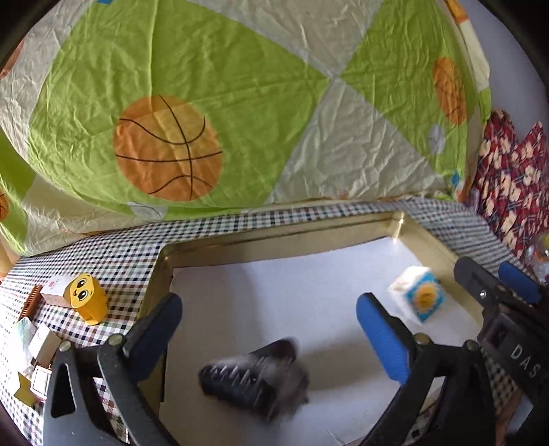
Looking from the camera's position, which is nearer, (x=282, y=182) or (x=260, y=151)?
(x=260, y=151)

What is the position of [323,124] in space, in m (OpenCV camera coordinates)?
(0.078, -0.157, 0.262)

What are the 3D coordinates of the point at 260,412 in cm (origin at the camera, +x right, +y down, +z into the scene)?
(-0.4, 9.6, 8.3)

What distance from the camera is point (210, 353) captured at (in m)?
0.147

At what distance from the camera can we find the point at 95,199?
26.5cm

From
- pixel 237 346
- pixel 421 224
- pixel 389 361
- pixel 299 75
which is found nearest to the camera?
pixel 389 361

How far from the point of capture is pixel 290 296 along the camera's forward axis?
195 mm

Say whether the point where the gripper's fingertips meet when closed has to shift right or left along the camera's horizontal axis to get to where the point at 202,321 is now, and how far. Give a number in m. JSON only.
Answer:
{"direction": "left", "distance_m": 0.060}

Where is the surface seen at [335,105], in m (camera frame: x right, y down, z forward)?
(0.095, -0.184, 0.248)

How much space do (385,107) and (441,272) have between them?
0.262m

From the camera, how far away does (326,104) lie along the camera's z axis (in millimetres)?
245

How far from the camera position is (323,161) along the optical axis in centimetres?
29.3

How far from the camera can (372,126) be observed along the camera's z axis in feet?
0.887

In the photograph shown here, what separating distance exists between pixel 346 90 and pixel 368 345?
316 millimetres

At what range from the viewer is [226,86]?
0.697ft

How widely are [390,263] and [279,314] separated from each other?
5.65 inches

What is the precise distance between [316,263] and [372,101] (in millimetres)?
263

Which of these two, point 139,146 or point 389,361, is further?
point 139,146

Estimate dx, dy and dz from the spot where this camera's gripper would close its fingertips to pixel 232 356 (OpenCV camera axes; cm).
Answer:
(-2.8, 6.3, 1.5)

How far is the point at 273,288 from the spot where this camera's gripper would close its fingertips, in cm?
7.6

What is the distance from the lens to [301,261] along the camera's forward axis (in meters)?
0.233

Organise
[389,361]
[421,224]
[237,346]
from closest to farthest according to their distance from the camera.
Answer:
1. [389,361]
2. [237,346]
3. [421,224]

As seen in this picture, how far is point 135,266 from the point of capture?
248mm

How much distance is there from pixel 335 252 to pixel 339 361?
0.134m

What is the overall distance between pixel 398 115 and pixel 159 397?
47.1 centimetres

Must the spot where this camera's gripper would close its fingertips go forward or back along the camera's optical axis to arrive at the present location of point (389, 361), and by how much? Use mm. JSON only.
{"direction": "back", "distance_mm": 65}

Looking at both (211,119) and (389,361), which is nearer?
(389,361)
